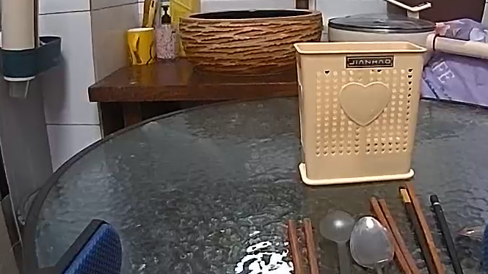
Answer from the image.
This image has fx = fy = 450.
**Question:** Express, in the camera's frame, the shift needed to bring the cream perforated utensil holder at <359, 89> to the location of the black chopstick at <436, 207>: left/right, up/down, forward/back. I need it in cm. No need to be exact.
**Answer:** Right by 8 centimetres, down by 12 centimetres, back by 5 centimetres

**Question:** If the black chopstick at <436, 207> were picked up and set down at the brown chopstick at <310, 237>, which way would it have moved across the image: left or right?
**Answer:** Left

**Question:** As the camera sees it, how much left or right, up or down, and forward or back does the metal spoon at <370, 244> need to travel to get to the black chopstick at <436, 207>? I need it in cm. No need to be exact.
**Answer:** Right by 8 centimetres, up by 1 centimetre, forward by 8 centimetres

